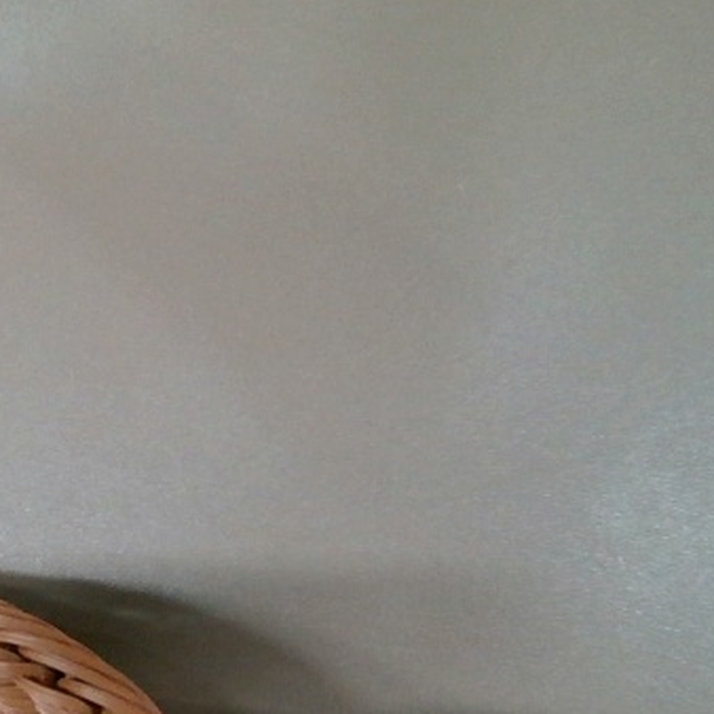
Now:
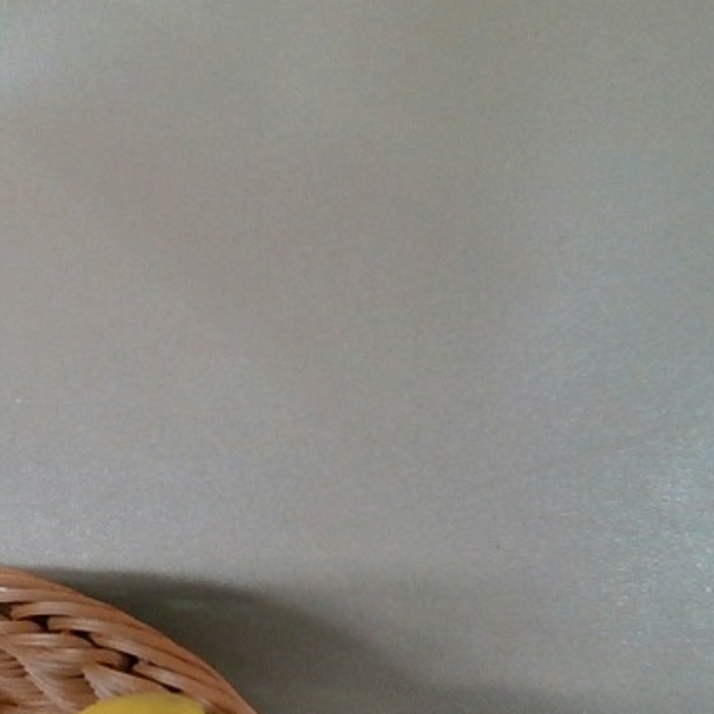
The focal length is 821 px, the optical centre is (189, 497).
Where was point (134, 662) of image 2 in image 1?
[59, 677]
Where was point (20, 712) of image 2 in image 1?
out of view
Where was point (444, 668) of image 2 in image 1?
[382, 682]
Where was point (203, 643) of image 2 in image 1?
[150, 650]
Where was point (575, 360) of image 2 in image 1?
[519, 382]
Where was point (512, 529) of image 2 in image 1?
[452, 547]
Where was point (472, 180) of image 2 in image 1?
[425, 200]
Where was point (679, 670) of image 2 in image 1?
[607, 691]
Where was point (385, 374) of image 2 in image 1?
[334, 390]
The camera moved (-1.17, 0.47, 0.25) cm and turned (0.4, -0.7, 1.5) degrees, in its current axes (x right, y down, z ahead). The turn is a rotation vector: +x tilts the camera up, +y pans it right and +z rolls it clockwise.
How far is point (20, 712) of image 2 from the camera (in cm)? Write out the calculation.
Match in image 1: out of view, so can't triangulate
Estimated depth ~ 24.7 cm
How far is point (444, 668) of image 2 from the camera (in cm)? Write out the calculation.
Match in image 1: (382, 682)
Lens distortion: small
With the camera's turn undone = (382, 682) rotated by (-0.4, 0.7, -1.5) degrees = (398, 683)
Parallax in x = 398 - 444 = -46 px
Pixels from centre = 398 - 189 = 209 px
Depth = (focal length * move right - pixels from centre * move ahead) / parallax = (821 * (-1.17) - 209 * 0.25) / (-46) = (-960.57 - 52.25) / (-46) = -1012.82 / (-46) = 22.0 cm
